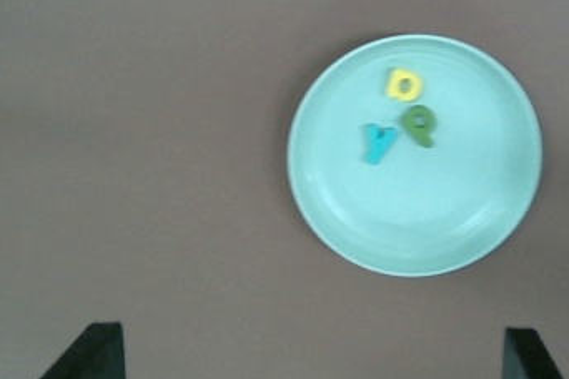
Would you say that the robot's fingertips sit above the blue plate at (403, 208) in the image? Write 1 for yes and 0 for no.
0

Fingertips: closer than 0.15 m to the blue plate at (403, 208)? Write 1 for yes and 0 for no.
0

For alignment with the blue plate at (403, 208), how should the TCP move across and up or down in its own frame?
0.049 m right; 0.068 m down

